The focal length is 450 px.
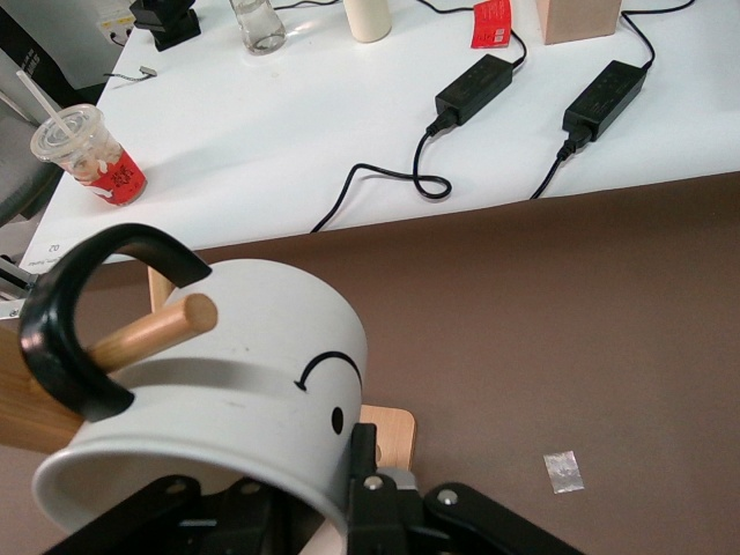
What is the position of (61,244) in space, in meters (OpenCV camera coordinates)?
(-0.455, -0.056, 0.648)

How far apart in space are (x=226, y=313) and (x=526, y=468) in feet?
1.058

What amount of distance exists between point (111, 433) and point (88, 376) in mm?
15

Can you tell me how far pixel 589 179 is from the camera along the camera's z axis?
20.23 inches

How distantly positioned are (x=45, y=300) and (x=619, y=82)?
629 millimetres

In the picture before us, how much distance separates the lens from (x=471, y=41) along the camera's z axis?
2.256 feet

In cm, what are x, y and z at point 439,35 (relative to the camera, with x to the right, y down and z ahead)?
(10.6, -39.6, 71.3)

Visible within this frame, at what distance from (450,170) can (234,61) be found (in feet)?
1.618

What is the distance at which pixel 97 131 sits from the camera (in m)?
0.598

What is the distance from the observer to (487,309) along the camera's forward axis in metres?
0.452

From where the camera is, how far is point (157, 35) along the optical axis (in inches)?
34.43

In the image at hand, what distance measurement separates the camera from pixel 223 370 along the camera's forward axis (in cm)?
12.5

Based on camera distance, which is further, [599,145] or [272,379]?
[599,145]

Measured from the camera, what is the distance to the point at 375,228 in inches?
20.97

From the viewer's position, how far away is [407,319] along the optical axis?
1.524 ft

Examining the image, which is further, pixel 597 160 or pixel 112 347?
pixel 597 160

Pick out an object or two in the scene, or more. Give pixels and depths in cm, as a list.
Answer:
- smooth wooden peg (152, 333): 10.9 cm
- cup (221, 383): 12.2 cm

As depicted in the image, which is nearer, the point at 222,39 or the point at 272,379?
the point at 272,379
